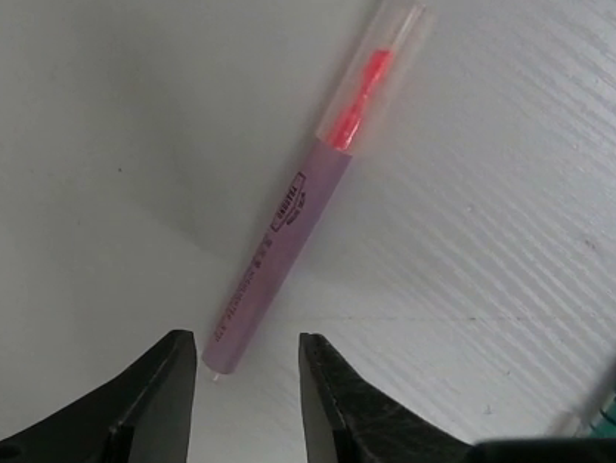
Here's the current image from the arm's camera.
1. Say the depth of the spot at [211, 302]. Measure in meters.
The spot at [211, 302] is at a depth of 0.178 m.
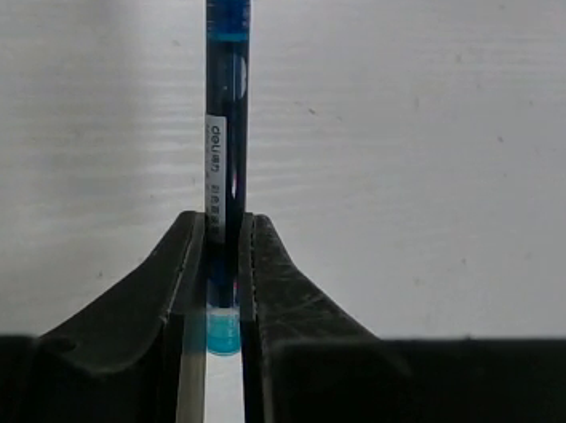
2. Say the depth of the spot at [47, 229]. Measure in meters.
The spot at [47, 229] is at a depth of 0.180 m.
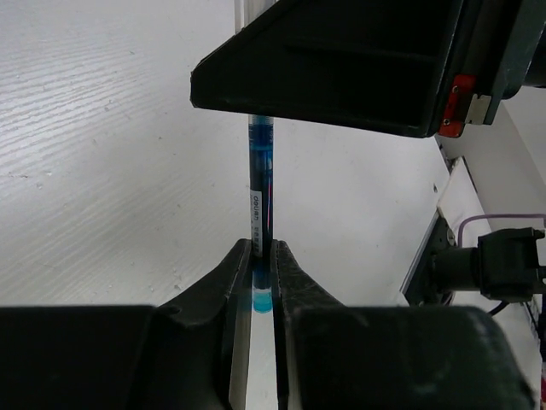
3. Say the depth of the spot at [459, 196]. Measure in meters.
The spot at [459, 196] is at a depth of 0.641 m.
